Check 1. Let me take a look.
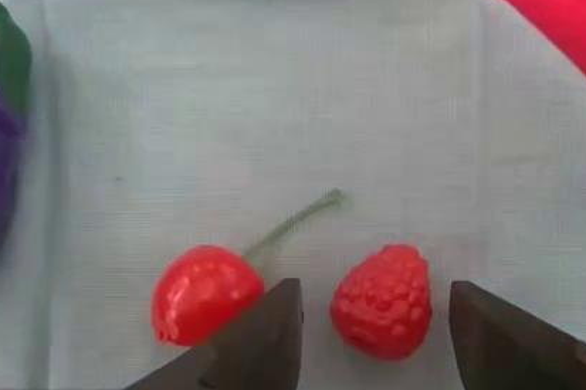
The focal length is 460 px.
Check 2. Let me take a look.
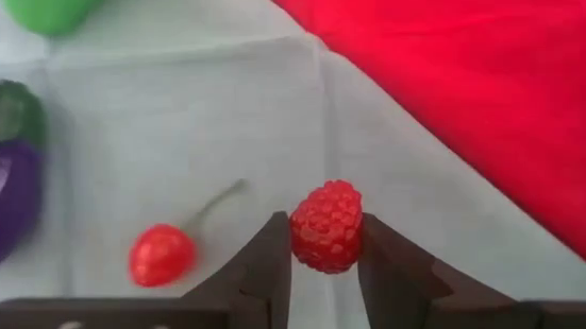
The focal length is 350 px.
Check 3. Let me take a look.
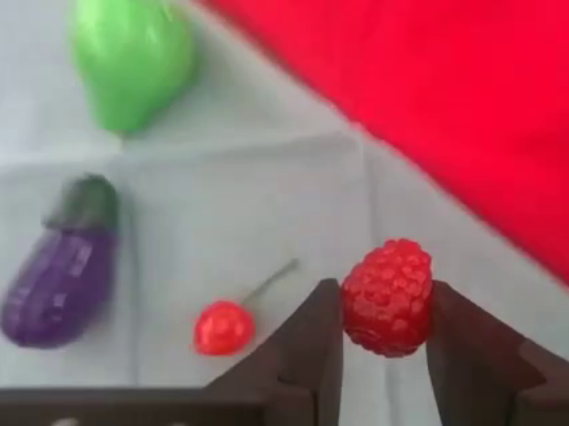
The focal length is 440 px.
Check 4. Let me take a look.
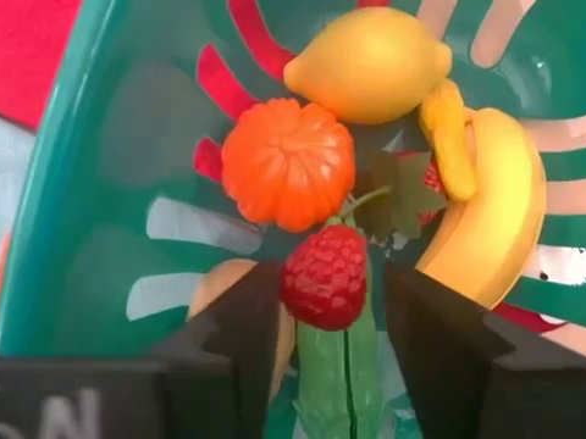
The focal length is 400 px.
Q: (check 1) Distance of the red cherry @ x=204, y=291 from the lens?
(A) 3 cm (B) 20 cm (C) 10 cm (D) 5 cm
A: (C)
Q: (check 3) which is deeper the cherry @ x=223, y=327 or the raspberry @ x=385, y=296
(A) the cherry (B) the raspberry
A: (A)
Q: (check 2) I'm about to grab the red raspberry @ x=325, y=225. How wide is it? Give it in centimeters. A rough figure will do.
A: 2 cm
